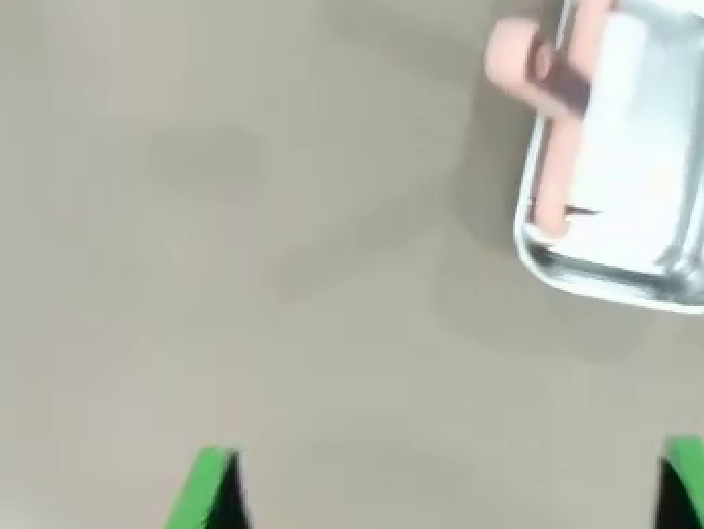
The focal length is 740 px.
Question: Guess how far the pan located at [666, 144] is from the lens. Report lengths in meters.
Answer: 0.390 meters.

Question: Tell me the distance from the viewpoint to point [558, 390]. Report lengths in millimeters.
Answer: 415 millimeters.

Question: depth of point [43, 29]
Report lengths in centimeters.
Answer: 39.4 centimeters.

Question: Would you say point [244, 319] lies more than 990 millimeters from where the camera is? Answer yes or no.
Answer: No.

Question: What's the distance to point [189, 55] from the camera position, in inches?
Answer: 15.5 inches.

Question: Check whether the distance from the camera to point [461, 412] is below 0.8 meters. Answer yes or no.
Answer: Yes.

